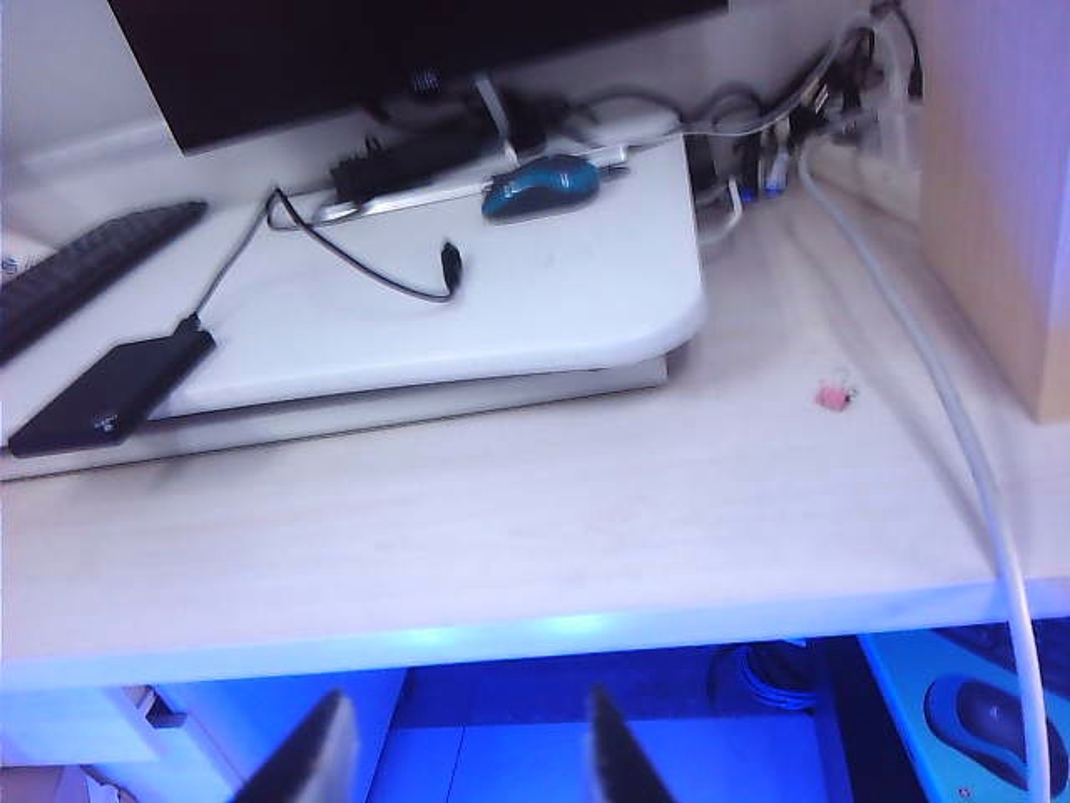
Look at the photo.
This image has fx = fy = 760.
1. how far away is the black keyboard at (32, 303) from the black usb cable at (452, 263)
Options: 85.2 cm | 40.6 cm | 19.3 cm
40.6 cm
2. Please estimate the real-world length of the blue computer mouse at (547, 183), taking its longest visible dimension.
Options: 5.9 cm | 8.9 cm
8.9 cm
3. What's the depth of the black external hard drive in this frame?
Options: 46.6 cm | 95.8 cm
46.6 cm
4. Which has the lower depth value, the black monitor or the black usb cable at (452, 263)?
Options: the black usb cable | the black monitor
the black usb cable
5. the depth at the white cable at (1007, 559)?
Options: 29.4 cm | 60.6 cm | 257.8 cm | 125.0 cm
29.4 cm
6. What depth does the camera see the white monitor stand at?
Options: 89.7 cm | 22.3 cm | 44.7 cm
44.7 cm
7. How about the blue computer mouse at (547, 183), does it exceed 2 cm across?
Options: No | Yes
Yes
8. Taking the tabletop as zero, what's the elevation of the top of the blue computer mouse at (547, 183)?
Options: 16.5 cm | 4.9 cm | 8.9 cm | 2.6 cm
8.9 cm
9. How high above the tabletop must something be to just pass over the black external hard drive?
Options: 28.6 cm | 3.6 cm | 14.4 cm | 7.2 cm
7.2 cm
